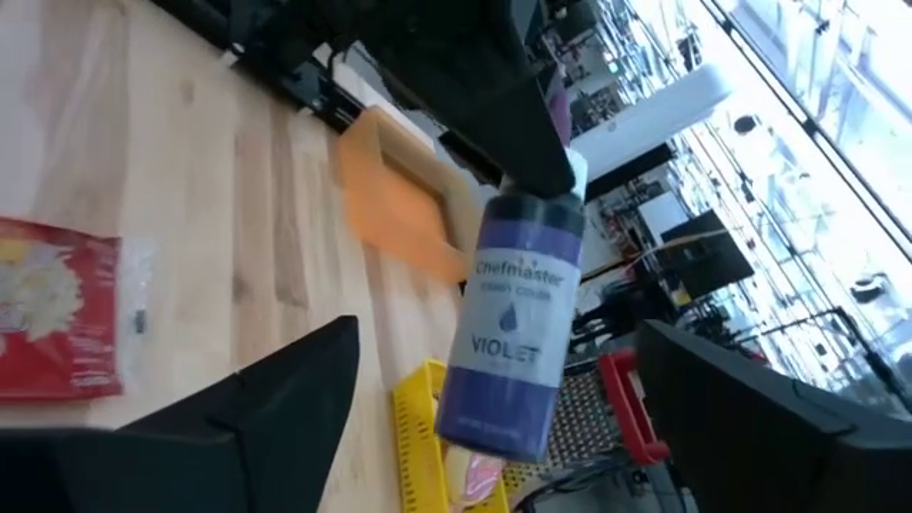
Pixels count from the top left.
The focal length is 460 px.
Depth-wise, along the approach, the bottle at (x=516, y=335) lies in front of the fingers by 0.022m.
